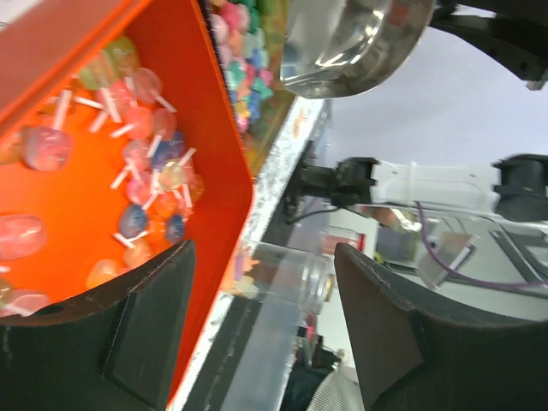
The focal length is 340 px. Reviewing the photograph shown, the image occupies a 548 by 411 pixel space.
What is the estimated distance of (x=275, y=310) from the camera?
25.86 inches

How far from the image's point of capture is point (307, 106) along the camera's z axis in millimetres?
668

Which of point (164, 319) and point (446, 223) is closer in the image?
point (164, 319)

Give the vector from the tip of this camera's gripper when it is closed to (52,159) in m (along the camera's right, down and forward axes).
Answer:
(-0.105, -0.042, 0.015)

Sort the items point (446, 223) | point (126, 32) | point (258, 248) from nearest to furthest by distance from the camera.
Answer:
point (126, 32) < point (258, 248) < point (446, 223)

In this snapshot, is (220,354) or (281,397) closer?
(220,354)

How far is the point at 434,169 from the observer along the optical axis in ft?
1.850

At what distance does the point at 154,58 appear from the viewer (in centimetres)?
21.0

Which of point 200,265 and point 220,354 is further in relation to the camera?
point 220,354

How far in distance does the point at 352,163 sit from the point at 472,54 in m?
0.351

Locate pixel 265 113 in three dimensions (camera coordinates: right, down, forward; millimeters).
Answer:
(-1, -106, 374)

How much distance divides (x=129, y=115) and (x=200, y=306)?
143 millimetres

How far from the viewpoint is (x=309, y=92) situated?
12.69 inches

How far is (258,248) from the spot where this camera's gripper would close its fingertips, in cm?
21.8

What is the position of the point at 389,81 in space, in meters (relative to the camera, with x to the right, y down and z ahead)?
(0.283, -0.294, 0.773)

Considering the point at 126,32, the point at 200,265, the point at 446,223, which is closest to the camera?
the point at 126,32

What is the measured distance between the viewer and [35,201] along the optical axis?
0.167 m

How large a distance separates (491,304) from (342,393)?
245.0 centimetres

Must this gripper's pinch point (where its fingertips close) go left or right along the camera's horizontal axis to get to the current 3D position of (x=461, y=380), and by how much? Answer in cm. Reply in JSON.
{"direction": "right", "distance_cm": 3.4}

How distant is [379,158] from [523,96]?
1.114 feet

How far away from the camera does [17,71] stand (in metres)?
0.118

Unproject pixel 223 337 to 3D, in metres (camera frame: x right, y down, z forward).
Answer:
(-0.056, 0.167, 0.432)

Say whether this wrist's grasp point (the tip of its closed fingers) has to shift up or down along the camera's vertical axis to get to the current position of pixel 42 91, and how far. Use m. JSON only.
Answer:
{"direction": "up", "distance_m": 0.057}

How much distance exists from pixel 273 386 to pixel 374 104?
70.7 centimetres

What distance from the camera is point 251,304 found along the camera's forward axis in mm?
514

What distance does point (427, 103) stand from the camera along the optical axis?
780 mm

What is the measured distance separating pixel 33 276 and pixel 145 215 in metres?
0.083
